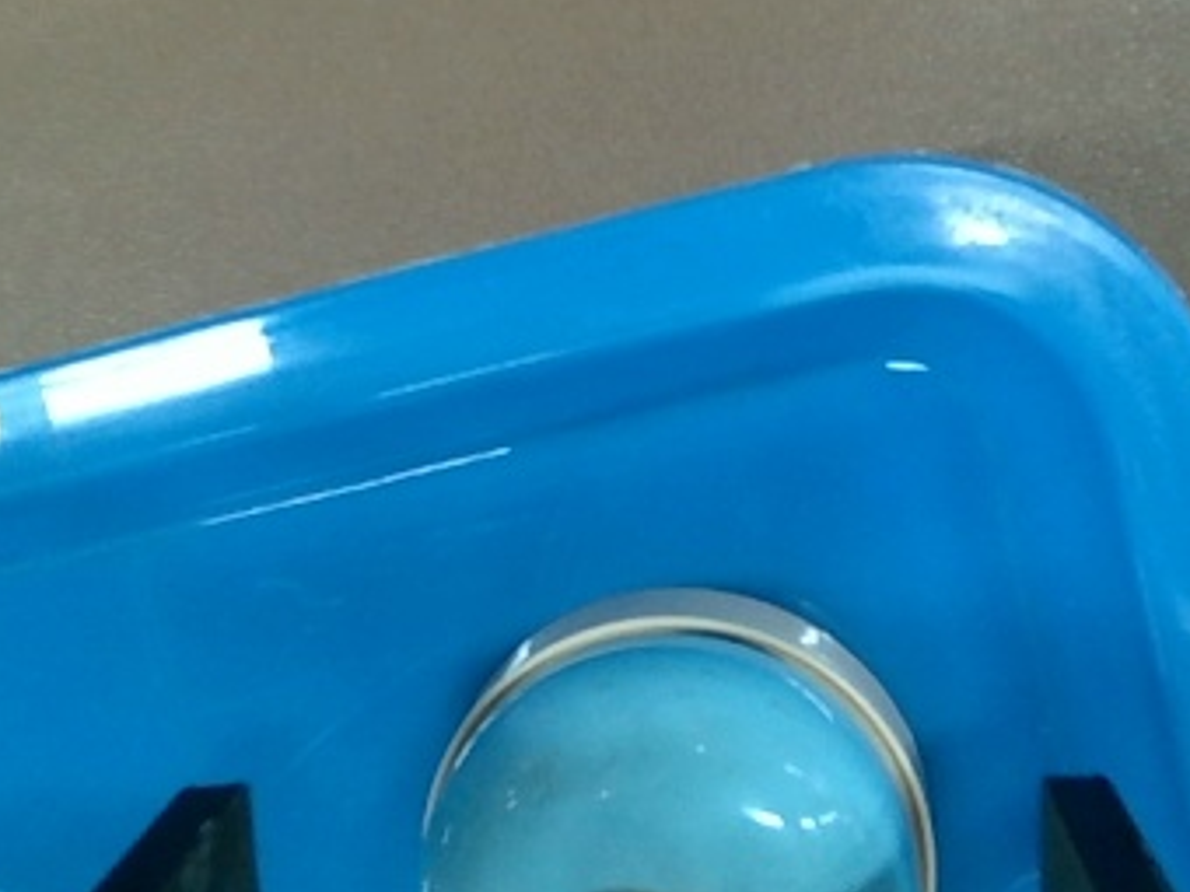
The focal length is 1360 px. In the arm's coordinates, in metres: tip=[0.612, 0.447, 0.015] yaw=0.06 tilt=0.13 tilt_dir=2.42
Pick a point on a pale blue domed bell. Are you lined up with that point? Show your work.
Pale blue domed bell: at (677, 841)
Spot straight below the gripper: (646, 805)
Error right in the image ≈ 0.006 m
Error up in the image ≈ 0.004 m
Image right, in the arm's axes = (cos(yaw), sin(yaw)) = (cos(0.06), sin(0.06)) = (0.998, 0.060)
Image up, in the arm's axes = (-sin(yaw), cos(yaw)) = (-0.060, 0.998)
Move = error right · image right + error up · image up = 0.006 · (0.998, 0.060) + 0.004 · (-0.060, 0.998) = (0.006, 0.004) m
New position = tip + move = (0.612, 0.447) + (0.006, 0.004) = (0.618, 0.451) m
Length of the move = √(0.006² + 0.004²) = 0.007 m
Lined up (within 0.02 m)? 0.007 < 0.02, so yes
